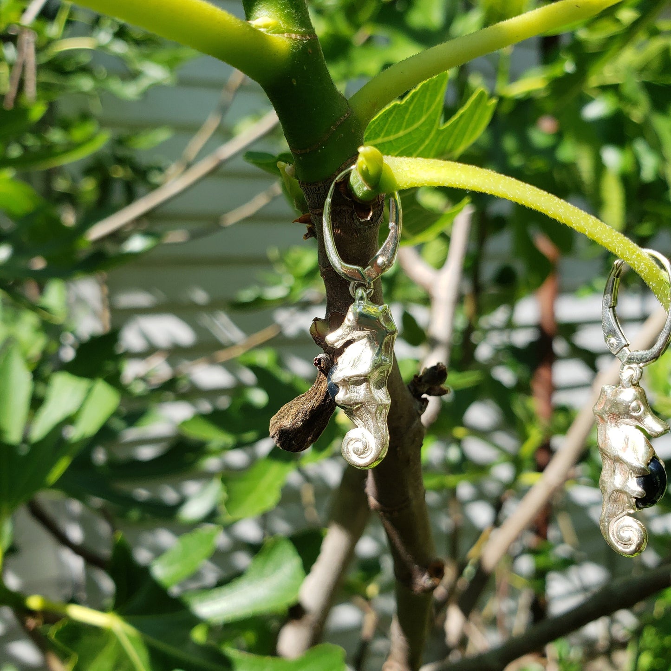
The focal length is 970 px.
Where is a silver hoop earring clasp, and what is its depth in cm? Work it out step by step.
Position in the image: (381, 253)
Edge pixels: (345, 168), (371, 285)
Size in pixels = √((371 - 345)² + (285 - 168)²) = 120 px
True size ≈ 1.7 cm
Depth = focal length × true size / size in pixels = 970 × 1.7 / 120 = 13.7 cm
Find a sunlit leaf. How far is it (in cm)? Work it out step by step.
Position in the image: (426, 125)
Edge pixels: (364, 135), (493, 110)
Size in pixels = √((493 - 364)² + (135 - 110)²) = 131 px
True size ≈ 2.3 cm
Depth = focal length × true size / size in pixels = 970 × 2.3 / 131 = 17.0 cm
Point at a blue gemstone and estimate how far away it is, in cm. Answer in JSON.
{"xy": [652, 485], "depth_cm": 13.2}
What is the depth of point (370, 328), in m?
0.132
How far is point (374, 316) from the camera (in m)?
0.132
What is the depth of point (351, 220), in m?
0.136
